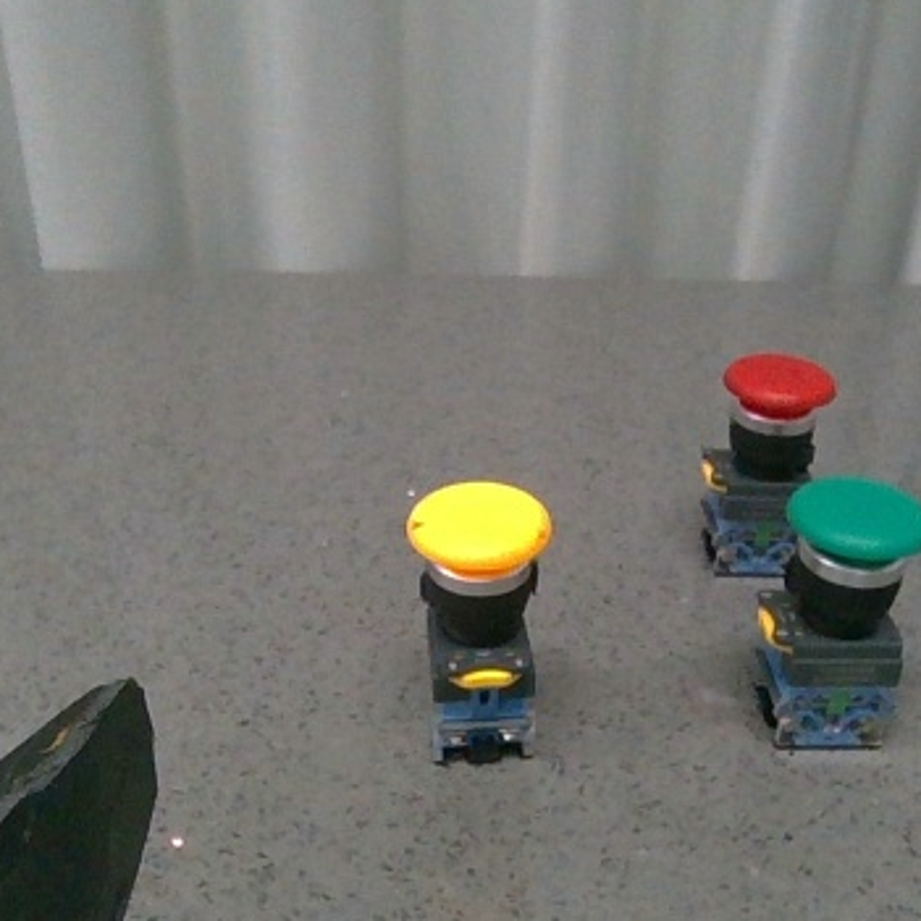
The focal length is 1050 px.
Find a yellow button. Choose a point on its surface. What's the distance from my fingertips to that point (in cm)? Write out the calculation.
Where the fingertips would meet: at (558, 706), depth ~ 10.2 cm
Yellow button: at (476, 528), depth ~ 27.5 cm
Ahead = object depth - fingertip depth = 27.5 - 10.2 = 17.3 cm
Right of the fingertips ~ -0.6 cm
Down from the fingertips ~ -1.0 cm
Total distance = sqrt(ahead**2 + right**2 + down**2) = sqrt(17.3**2 + (-0.6)**2 + (-1.0)**2) = 17.3 cm
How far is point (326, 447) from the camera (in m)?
0.46
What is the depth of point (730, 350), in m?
0.57
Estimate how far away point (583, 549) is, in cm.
39.4
